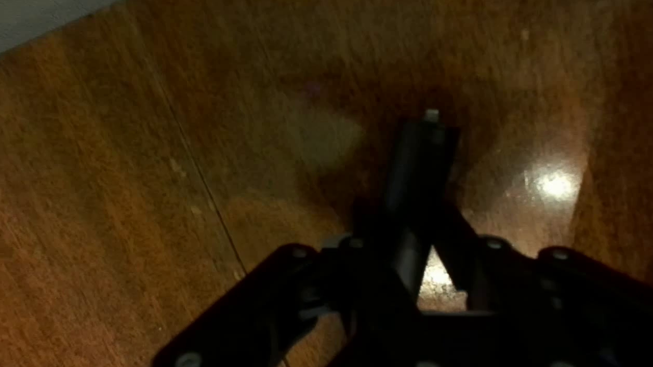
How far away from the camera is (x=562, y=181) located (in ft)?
0.537

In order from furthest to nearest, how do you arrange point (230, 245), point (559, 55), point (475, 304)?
point (230, 245) → point (559, 55) → point (475, 304)

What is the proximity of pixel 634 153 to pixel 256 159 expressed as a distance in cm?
16.1

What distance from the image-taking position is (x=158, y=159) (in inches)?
6.84

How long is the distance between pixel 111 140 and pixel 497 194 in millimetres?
174

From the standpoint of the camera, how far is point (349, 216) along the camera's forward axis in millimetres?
174

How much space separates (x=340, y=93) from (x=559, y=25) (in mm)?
90

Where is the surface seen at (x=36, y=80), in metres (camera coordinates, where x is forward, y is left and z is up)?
(0.169, 0.127, 0.045)

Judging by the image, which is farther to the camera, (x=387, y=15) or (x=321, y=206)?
(x=321, y=206)

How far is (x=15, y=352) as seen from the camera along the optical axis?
20.4 cm

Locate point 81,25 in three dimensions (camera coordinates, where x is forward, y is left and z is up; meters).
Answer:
(0.162, 0.103, 0.066)

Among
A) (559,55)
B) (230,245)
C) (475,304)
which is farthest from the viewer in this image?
(230,245)

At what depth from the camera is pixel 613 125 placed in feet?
0.514

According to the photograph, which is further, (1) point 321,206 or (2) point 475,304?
(1) point 321,206

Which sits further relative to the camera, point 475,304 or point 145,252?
point 145,252

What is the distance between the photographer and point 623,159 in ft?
0.523

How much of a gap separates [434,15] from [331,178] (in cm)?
7.9

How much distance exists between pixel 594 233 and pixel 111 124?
22.0 cm

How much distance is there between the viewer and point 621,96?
0.504 feet

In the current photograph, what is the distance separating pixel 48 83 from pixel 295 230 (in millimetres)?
126

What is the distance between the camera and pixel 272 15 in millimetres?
156

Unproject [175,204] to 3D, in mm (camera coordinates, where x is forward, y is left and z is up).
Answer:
(178, 70, -10)

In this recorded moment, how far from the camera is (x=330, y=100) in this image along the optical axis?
16.2 centimetres
